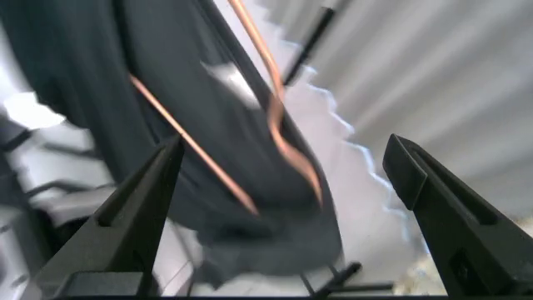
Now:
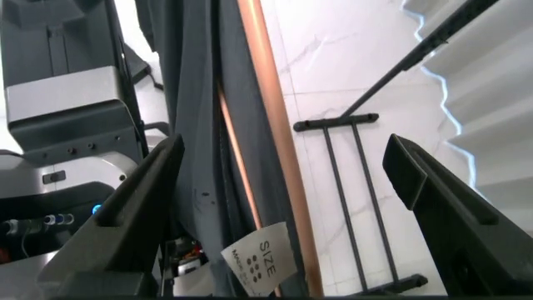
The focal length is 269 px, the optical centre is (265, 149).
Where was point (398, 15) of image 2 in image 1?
[278, 45]
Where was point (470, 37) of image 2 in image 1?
[335, 54]
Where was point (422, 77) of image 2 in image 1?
[309, 92]
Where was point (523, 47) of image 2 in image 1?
[371, 57]
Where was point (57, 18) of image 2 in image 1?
out of view
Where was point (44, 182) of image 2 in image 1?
out of view
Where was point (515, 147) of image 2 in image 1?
[390, 133]
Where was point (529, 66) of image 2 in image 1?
[378, 69]
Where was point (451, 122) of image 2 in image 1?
[343, 125]
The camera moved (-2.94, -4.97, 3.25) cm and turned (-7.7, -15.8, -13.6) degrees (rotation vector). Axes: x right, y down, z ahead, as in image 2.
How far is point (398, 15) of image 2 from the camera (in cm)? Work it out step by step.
Match in image 1: (278, 45)
Lens distortion: small
Corrected for the turn = (278, 45) rotated by (7.7, 15.8, 13.6) degrees = (391, 8)
Disparity in x = 391 − 398 = -7 px, too small to triangulate
Depth by eye ≈ 144.8 cm
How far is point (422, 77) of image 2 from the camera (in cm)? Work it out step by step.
Match in image 1: (309, 92)
Lens distortion: small
Corrected for the turn = (309, 92) rotated by (7.7, 15.8, 13.6) degrees = (413, 69)
Disparity in x = 413 − 422 = -9 px, too small to triangulate
Depth by eye ≈ 137.4 cm
